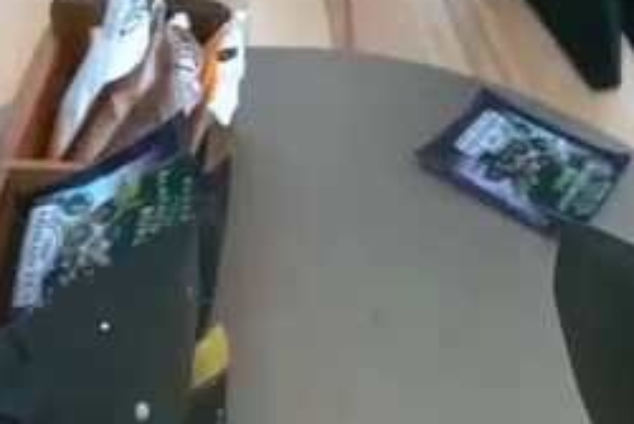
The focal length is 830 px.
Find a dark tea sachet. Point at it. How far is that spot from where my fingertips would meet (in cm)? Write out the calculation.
Where the fingertips would meet: at (390, 260), depth ≈ 10.9 cm
Dark tea sachet: at (523, 163), depth ≈ 36.2 cm
Ahead = object depth - fingertip depth = 36.2 - 10.9 = 25.3 cm
Right of the fingertips ≈ 8.3 cm
Down from the fingertips ≈ 0.1 cm
Straight-line distance = √(ahead² + right² + down²) = √(25.3² + 8.3² + 0.1²) = 26.6 cm
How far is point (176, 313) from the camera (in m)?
0.09
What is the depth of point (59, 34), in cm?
32.4
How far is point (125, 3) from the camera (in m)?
0.28
